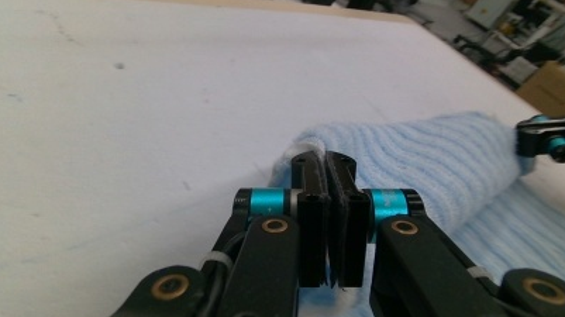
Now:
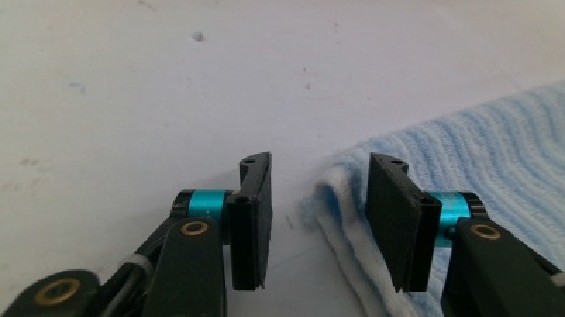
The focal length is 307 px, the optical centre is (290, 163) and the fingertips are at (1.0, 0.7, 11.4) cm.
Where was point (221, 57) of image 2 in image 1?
[139, 80]
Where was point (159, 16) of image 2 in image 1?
[86, 50]
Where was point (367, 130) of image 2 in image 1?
[253, 132]
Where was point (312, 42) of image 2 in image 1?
[213, 72]
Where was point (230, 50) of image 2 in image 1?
[146, 75]
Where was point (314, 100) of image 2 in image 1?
[212, 110]
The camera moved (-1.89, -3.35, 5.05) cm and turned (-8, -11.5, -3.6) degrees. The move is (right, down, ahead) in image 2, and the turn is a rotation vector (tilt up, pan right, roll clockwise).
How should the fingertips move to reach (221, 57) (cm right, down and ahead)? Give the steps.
Match in image 1: (139, 80)
Lens distortion: small
Corrected for the turn = (139, 80) rotated by (8, 11.5, 3.6) degrees = (211, 32)
Shift in y = 32 - 57 = -25 px
Pixels from centre = 32 - 163 = -131 px
Depth = (focal length * move down - pixels from centre * move ahead) / shift = (307 * (-3.35) - (-131) * 5.05) / (-25) = (-1028.45 - (-661.55)) / (-25) = -366.9 / (-25) = 14.7 cm
Right of the camera = (x - centre x) * depth / focal length = (221 - 290) * 14.7 / 307 = -3.3 cm
Down from the camera = (y - centre y) * depth / focal length = (57 - 163) * 14.7 / 307 = -5.1 cm
Offset = (right, down, depth) - fingertips = (-3.3, -5.1, 14.7) - (1.0, 0.7, 11.4) = (-4.3, -5.8, 3.3) cm
Is that point where the fingertips would close? no
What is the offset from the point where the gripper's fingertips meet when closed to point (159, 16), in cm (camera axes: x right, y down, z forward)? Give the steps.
Match in image 1: (86, 50)
Lens distortion: small, but the parallax is too slight for a reliable depth
Estimated depth ~ 15.2 cm
Right of the camera = (x - centre x) * depth / focal length = (159 - 290) * 15.2 / 307 = -6.5 cm
Down from the camera = (y - centre y) * depth / focal length = (16 - 163) * 15.2 / 307 = -7.3 cm
Offset = (right, down, depth) - fingertips = (-6.5, -7.3, 15.2) - (1.0, 0.7, 11.4) = (-7.5, -8.0, 3.8) cm
Is that point where the fingertips would close? no
